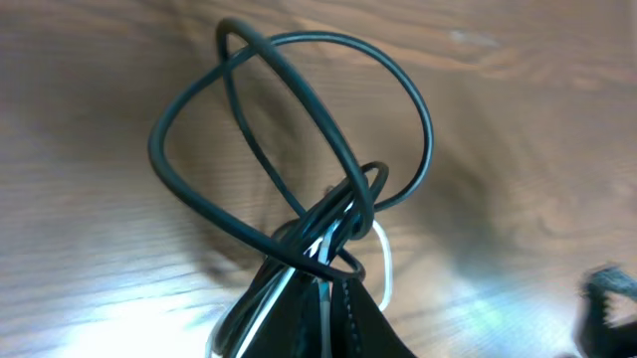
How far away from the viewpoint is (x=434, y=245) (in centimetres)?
32.8

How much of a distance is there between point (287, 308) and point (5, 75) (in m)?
0.21

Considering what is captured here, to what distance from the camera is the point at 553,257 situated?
442mm

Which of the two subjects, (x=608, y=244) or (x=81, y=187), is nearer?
(x=81, y=187)

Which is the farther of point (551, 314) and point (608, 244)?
point (608, 244)

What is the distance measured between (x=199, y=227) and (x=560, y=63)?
1.792ft

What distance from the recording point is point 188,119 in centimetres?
21.9

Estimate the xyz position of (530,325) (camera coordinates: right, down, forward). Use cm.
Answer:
(26.7, 18.7, 40.8)

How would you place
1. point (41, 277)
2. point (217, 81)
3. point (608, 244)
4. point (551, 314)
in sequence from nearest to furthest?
point (41, 277), point (217, 81), point (551, 314), point (608, 244)

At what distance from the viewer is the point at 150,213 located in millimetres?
206

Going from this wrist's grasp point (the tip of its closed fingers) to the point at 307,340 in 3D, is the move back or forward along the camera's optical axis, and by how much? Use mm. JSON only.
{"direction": "back", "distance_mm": 23}

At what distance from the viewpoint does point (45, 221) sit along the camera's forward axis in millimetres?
180

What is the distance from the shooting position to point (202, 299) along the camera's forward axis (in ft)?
0.72

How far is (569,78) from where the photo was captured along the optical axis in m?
0.48

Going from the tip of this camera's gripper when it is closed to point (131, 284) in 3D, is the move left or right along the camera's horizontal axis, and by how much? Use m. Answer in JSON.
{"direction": "left", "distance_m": 0.116}

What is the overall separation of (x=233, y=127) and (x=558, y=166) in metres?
0.46

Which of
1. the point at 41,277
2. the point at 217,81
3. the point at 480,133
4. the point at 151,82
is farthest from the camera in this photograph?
the point at 480,133

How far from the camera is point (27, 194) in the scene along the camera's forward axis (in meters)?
0.18

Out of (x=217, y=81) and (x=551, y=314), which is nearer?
(x=217, y=81)

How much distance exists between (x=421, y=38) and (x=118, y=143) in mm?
292

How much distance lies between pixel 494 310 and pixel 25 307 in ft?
1.38

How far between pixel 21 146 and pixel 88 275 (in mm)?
81

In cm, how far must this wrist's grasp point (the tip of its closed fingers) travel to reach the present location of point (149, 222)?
15.4

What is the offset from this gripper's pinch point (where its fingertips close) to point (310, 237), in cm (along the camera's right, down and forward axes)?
(-0.3, -1.3, 2.0)

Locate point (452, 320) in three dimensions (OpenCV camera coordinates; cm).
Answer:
(13.8, 14.9, 33.8)

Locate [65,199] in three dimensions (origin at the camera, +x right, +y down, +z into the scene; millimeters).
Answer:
(-148, 11, 185)

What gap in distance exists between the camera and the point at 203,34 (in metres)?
0.23
